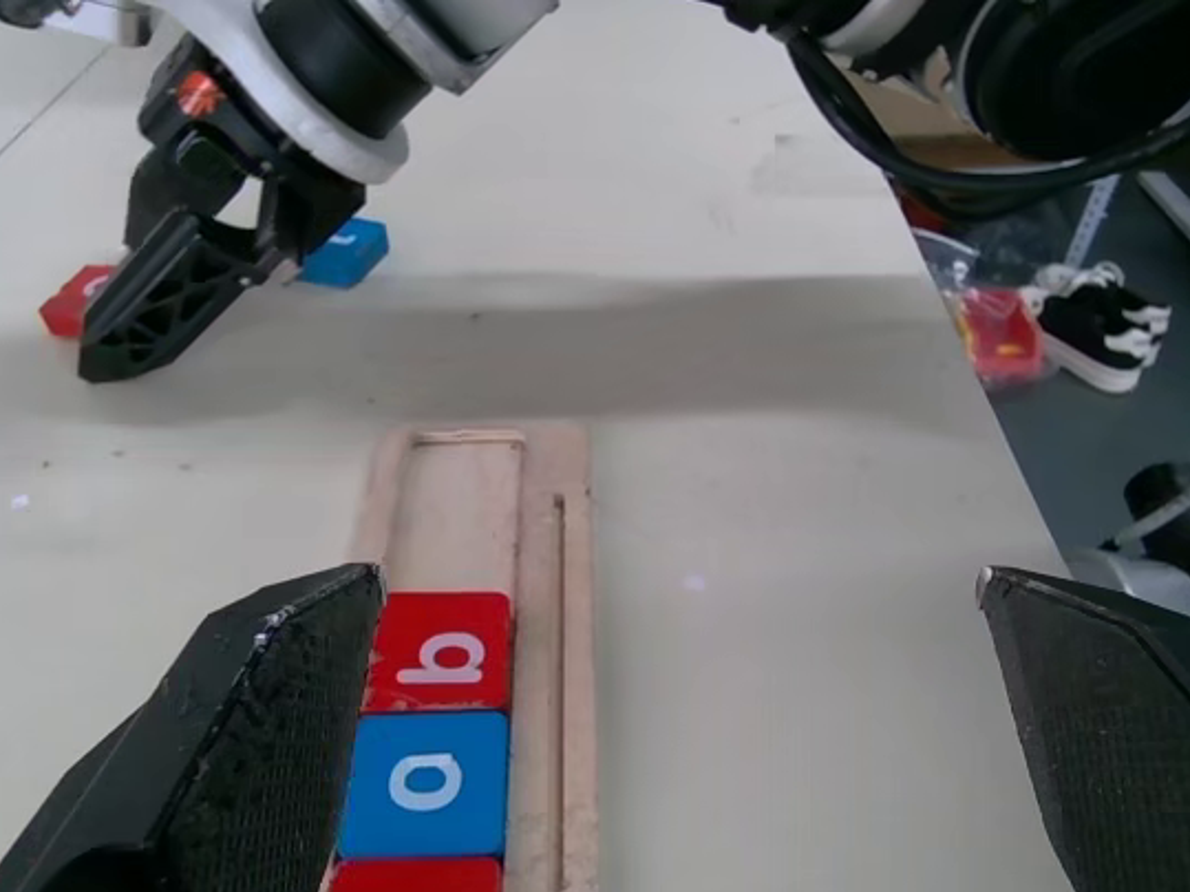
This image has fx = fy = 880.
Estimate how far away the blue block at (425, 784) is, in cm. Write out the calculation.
True size ≈ 2.9 cm
Edge pixels: (425, 714), (425, 855)
Apparent size = 855 - 714 = 141 px
Distance from the camera = focal length · true size / apparent size = 880 · 2.9 / 141 = 18.1 cm
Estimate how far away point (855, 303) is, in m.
0.303
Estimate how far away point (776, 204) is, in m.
0.348
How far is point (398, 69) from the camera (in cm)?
22.9
